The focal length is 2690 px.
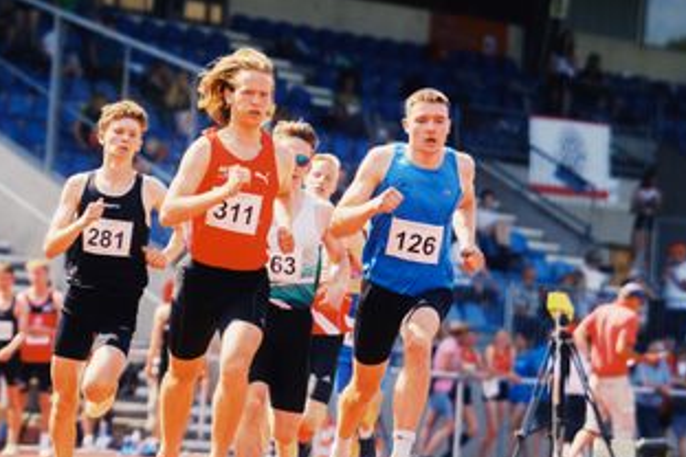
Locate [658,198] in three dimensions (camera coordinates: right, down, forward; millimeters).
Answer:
(4658, -438, 39797)

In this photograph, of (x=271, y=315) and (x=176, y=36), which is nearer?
(x=271, y=315)

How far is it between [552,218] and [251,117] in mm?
25462

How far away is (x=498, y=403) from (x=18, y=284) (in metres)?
5.74

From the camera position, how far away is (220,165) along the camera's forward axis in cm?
1408

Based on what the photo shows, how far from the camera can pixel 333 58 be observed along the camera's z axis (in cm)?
4430

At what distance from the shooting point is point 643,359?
30.3 m

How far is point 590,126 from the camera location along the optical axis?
41295 millimetres

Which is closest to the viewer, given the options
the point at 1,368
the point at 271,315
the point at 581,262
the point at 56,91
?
the point at 271,315

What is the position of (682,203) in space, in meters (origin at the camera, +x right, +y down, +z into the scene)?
(5.74, -0.43, 45.59)

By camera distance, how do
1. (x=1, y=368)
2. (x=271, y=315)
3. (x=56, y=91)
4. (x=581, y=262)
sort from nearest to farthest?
(x=271, y=315)
(x=1, y=368)
(x=56, y=91)
(x=581, y=262)

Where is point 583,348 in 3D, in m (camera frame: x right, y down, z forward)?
(2.46, 1.23, 27.55)

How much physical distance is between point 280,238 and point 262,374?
143 cm

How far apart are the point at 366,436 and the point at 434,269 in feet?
6.69

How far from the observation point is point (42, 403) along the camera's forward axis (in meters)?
27.7

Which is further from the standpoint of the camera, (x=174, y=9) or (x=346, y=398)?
(x=174, y=9)

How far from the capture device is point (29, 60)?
32.7m

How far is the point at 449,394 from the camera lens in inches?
1241

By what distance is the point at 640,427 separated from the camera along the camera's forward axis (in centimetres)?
3236

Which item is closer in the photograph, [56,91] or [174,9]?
[56,91]

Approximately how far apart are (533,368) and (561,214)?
26.5ft

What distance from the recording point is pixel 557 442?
21.9 metres

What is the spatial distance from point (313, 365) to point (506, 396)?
45.3ft
